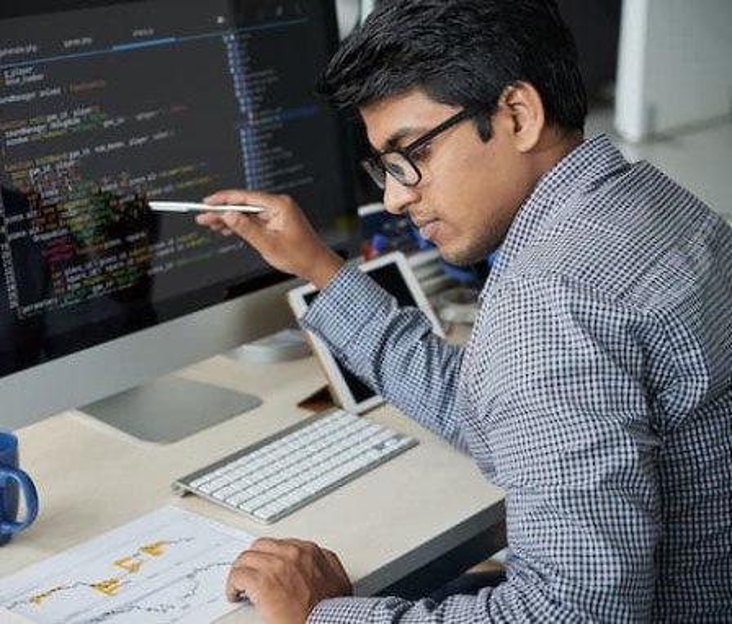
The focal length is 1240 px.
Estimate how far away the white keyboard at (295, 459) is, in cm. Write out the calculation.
Edges: (173, 489), (417, 442)
Real span ≈ 29.1 cm
Span in the image = sqrt((417 - 173)^2 + (489 - 442)^2) = 248 px
Depth = focal length * real span / span in the image = 1240 * 29.1 / 248 = 145.5 cm
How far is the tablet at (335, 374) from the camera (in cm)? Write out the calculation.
Edges: (306, 283), (366, 411)
Real span ≈ 18.7 cm
Span in the image = sqrt((366 - 306)^2 + (411 - 283)^2) = 141 px
Depth = focal length * real span / span in the image = 1240 * 18.7 / 141 = 164.5 cm
